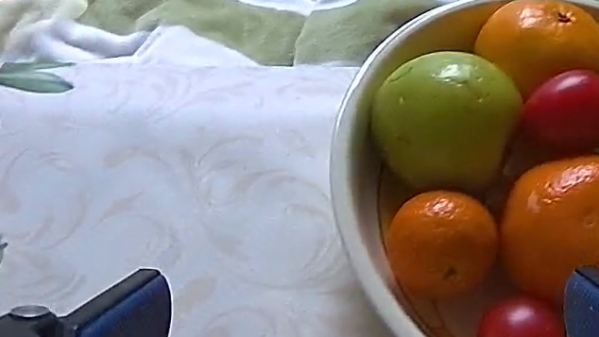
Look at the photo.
Suppose the red tomato at pixel column 570, row 109 gets packed so it sits right over the mandarin at pixel column 440, row 243. In the photo, does the red tomato at pixel column 570, row 109 move right or left? -> left
Looking at this photo directly, which side of the picture is the green apple on, left or right? -> right
If someone at the camera is told to take the rightmost of the two, which do they pick, the green apple or the red tomato at pixel column 570, row 109? -> the red tomato
